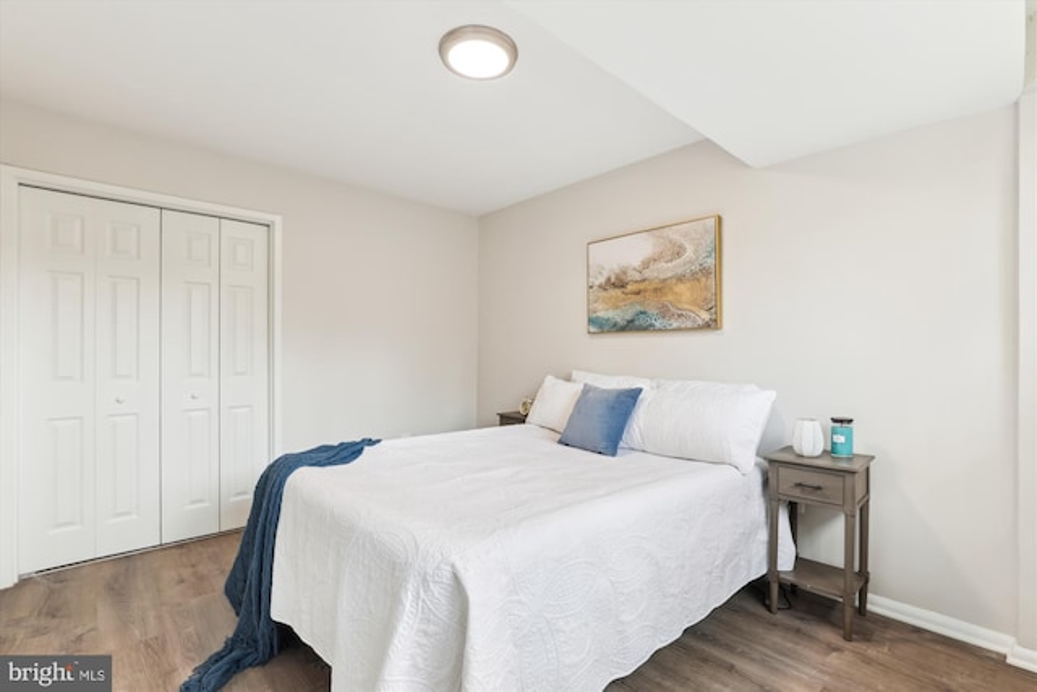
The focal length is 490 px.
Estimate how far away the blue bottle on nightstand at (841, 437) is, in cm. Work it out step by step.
Endpoints: (841, 417), (841, 457)
Actual size: about 18.3 cm
Size in pixels = 457 - 417 = 40 px
Distance from the camera = focal length * actual size / size in pixels = 490 * 18.3 / 40 = 224.2 cm
